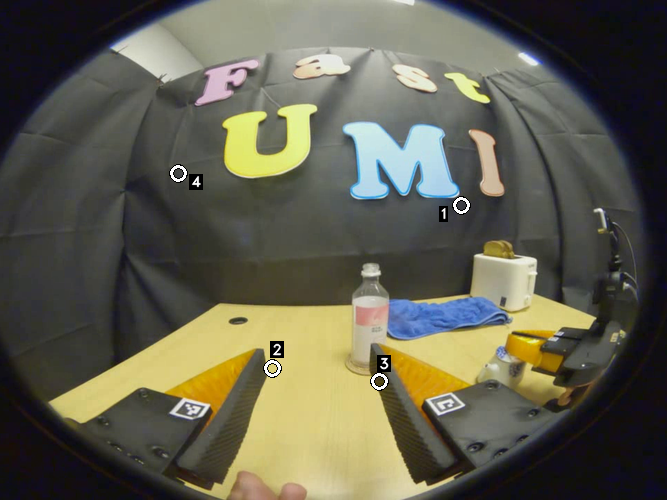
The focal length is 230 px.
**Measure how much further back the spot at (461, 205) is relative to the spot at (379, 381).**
~0.557 meters

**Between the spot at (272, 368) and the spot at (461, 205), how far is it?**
~0.771 meters

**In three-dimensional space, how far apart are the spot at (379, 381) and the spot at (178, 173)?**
~0.895 meters

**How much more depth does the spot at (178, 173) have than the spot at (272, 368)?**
~0.283 meters

